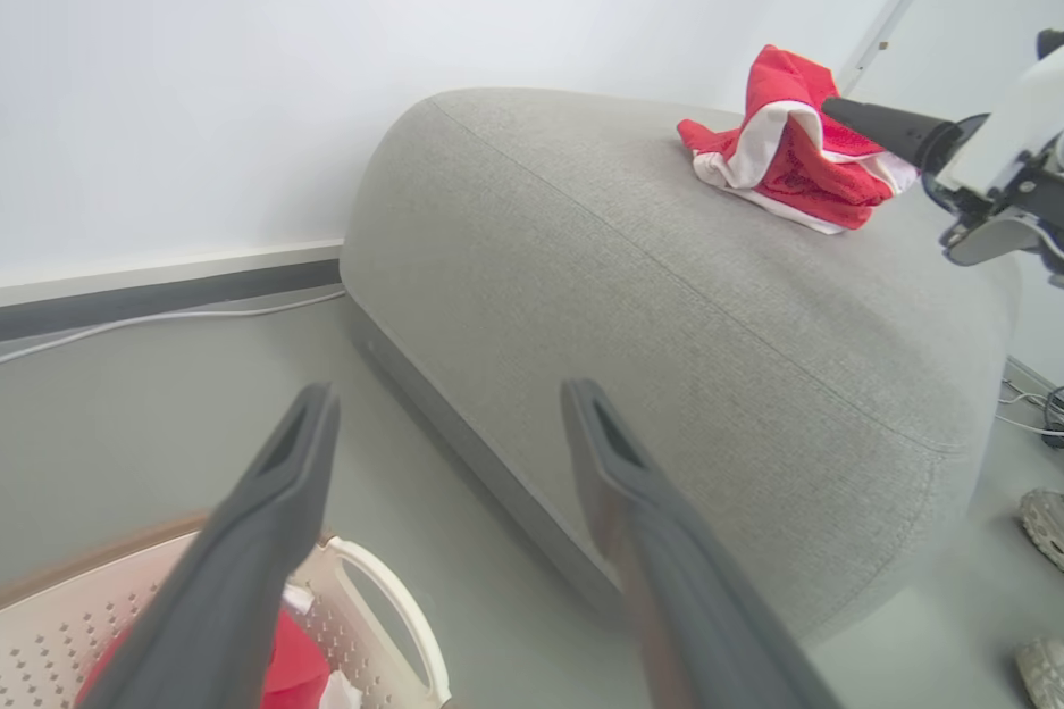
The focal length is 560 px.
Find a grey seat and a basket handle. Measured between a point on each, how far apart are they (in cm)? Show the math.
Grey seat: pixel (643, 286), depth: about 39.0 cm
Basket handle: pixel (402, 625), depth: about 31.4 cm
Difference across the image: about 25.9 cm
Depth difference = 39.0 - 31.4 = 7.6 cm
Total distance = sqrt(difference across the image^2 + depth difference^2) = sqrt(25.9^2 + 7.6^2) = 27.0 cm
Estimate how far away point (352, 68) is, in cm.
62.2
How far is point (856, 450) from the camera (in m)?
0.32
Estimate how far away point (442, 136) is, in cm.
50.6
